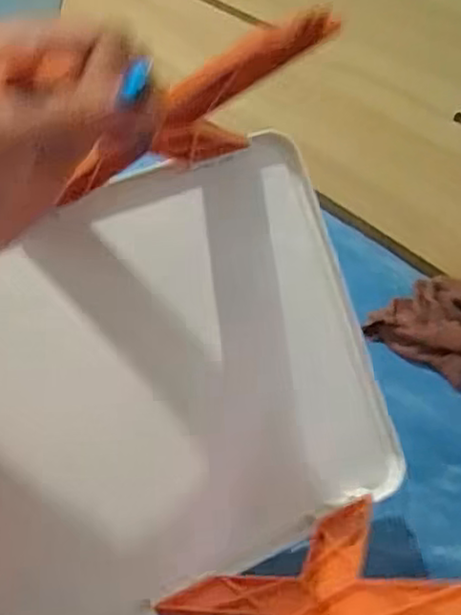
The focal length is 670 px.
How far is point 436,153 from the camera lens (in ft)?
2.58

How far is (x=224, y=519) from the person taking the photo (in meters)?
0.41

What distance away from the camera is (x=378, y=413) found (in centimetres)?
42.8

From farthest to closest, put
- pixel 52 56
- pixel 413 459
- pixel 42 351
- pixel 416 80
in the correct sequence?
pixel 416 80, pixel 413 459, pixel 42 351, pixel 52 56

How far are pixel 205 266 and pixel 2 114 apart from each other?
19.7cm

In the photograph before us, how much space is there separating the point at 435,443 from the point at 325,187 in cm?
37.5

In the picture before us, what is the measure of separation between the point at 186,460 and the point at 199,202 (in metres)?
0.15

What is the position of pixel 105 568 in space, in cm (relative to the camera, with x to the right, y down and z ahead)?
(-7.2, 14.8, 39.2)

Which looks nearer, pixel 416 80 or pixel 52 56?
pixel 52 56

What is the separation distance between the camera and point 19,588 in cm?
37.9

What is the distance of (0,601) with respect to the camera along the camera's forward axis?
14.74 inches

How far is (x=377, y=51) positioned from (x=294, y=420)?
555 mm

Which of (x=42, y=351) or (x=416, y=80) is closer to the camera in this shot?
(x=42, y=351)

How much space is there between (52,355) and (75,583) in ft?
0.42

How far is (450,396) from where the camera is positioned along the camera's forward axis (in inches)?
26.78

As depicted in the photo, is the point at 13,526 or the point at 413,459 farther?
the point at 413,459

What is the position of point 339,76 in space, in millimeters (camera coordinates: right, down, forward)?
(136, -290, 825)

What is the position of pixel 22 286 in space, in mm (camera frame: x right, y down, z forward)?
(-116, -12, 372)

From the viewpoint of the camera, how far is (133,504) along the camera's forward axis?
396 millimetres

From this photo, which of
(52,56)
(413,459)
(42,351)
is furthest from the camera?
(413,459)

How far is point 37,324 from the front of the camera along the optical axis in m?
0.38

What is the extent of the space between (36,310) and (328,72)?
591 mm

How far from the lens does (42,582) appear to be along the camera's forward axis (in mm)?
383
